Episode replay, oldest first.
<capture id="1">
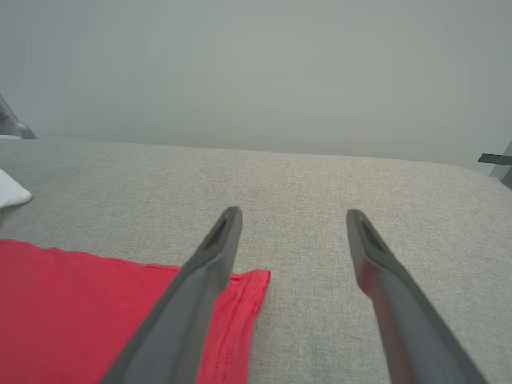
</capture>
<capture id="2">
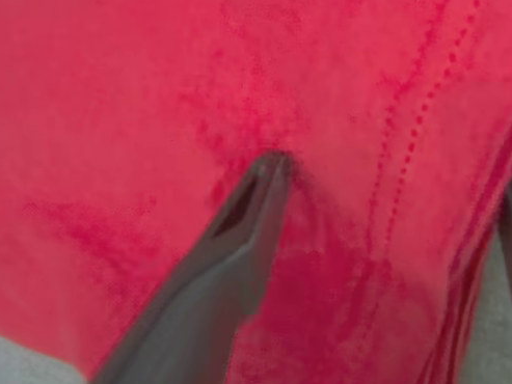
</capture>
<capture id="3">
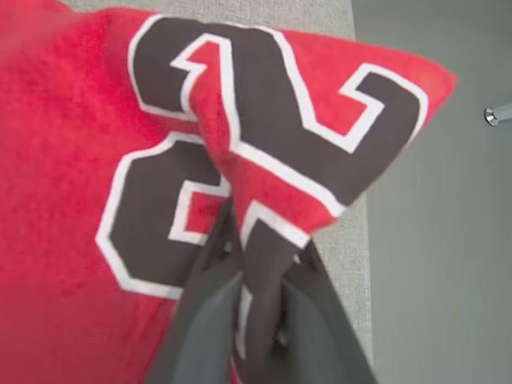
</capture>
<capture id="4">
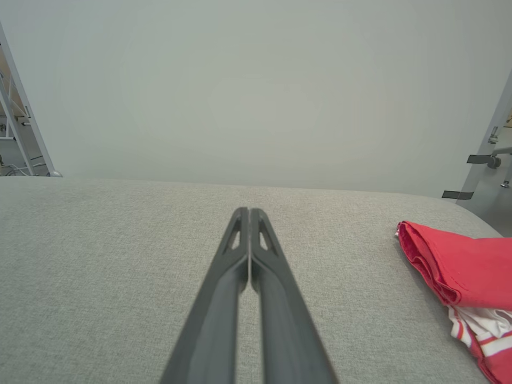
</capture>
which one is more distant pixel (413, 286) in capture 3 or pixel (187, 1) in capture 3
Pixel (413, 286) in capture 3.

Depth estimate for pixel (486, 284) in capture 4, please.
~0.248 metres.

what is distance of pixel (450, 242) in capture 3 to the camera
~0.793 metres.

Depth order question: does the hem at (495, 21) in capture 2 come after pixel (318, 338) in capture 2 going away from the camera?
No.

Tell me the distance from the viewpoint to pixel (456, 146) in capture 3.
~0.845 metres.

